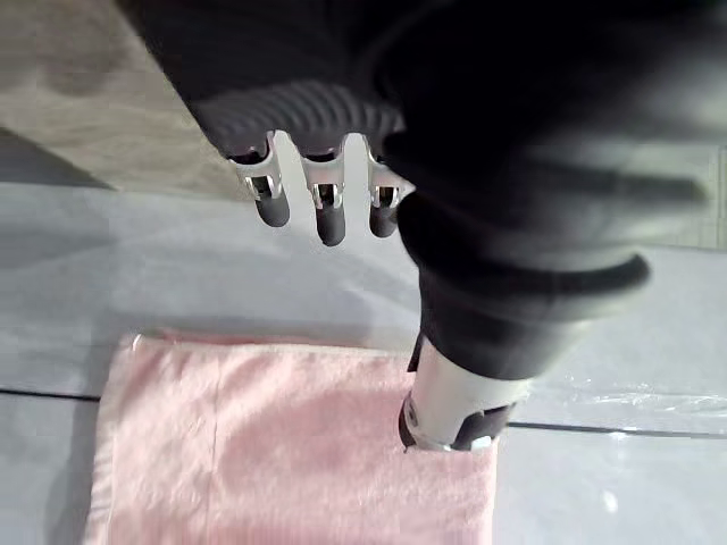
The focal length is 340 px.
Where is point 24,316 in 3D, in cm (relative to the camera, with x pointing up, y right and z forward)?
(-3.1, -33.6, 32.6)

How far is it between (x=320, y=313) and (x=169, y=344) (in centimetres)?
14.1

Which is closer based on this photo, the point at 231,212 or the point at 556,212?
the point at 556,212

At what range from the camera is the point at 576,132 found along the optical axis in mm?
53

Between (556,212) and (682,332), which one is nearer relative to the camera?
(556,212)

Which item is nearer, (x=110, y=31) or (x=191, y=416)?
(x=110, y=31)

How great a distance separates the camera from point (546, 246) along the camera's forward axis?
6.4 centimetres

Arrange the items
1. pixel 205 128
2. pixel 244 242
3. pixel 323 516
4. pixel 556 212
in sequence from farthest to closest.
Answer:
pixel 244 242 → pixel 323 516 → pixel 205 128 → pixel 556 212

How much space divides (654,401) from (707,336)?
9.6cm

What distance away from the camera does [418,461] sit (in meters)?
0.29

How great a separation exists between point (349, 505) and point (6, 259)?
1.310 feet

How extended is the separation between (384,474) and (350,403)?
0.217ft

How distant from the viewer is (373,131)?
0.259ft

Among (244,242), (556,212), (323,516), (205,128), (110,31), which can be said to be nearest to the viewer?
(556,212)

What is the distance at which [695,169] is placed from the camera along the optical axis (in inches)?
2.32

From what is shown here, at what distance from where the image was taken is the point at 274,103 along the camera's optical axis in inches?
2.99

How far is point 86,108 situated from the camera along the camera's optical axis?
0.19 m

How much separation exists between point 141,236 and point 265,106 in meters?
0.34

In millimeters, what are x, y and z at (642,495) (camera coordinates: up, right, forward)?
(-224, 284, 363)

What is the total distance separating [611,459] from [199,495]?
40.6cm

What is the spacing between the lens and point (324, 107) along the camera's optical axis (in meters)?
0.07

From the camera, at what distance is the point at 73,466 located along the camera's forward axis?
32.0 centimetres

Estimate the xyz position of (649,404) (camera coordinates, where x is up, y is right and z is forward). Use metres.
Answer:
(-0.130, 0.296, 0.371)
